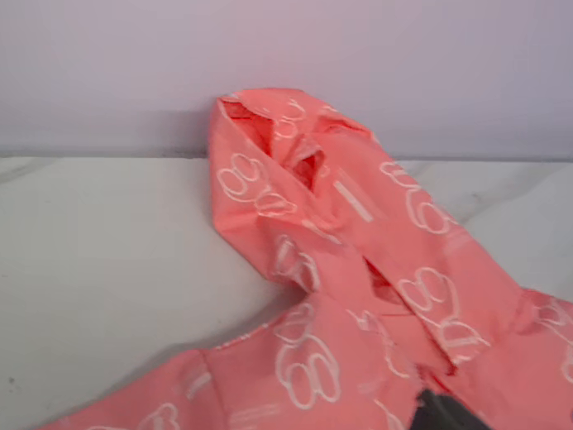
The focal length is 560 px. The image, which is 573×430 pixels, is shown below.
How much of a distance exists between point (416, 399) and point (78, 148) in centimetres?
36.6

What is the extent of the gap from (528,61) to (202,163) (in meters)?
0.34

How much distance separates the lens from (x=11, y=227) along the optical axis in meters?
0.46

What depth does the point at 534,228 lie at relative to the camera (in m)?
0.60

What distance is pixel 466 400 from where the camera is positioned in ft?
1.45

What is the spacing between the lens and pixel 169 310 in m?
0.44

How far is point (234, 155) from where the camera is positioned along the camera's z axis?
502mm

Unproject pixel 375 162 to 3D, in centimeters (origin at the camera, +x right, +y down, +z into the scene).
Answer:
(7.3, -4.8, 53.2)

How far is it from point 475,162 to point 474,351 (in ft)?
0.83

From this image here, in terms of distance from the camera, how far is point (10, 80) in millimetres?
484

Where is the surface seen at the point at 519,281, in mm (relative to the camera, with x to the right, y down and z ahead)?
(184, 45, 545)

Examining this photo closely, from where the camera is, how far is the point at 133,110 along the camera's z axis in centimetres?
54.0

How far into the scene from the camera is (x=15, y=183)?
0.49 m

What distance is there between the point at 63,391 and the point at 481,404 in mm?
284

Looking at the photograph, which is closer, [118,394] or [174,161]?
[118,394]

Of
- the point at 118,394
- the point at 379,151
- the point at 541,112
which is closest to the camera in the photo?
the point at 118,394

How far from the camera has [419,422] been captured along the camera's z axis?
110mm

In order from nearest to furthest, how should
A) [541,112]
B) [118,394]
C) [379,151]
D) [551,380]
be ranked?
[118,394] → [551,380] → [379,151] → [541,112]

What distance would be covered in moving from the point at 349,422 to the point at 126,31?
343mm

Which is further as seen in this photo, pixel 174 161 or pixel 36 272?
pixel 174 161

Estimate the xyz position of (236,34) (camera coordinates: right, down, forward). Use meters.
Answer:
(-0.048, -0.161, 0.514)

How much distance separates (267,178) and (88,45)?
202 millimetres

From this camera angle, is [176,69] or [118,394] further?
[176,69]
